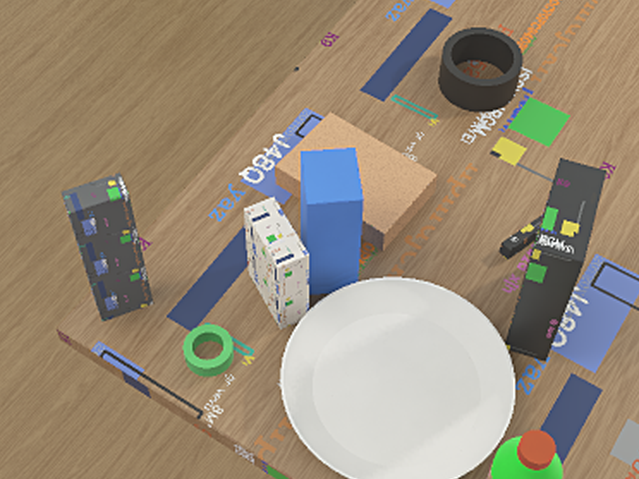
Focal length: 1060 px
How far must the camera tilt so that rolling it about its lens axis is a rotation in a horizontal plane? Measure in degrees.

34

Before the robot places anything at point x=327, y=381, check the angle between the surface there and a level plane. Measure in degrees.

0

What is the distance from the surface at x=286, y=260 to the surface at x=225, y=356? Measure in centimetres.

12.8

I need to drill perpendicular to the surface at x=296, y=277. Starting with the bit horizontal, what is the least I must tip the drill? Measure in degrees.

0

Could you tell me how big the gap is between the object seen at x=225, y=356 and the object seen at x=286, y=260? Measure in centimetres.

5.3

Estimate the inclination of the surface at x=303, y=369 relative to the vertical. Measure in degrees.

59

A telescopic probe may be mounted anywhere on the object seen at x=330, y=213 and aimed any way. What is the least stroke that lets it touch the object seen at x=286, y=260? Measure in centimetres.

1.0

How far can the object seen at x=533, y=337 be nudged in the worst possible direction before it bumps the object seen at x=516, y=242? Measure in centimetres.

1.7

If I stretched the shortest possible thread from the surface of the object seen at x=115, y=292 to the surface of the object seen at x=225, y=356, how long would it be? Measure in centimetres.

6.2

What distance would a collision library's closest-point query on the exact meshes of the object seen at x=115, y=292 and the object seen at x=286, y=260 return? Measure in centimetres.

10.6

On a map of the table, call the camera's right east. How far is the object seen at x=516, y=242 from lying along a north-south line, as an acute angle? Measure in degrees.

52

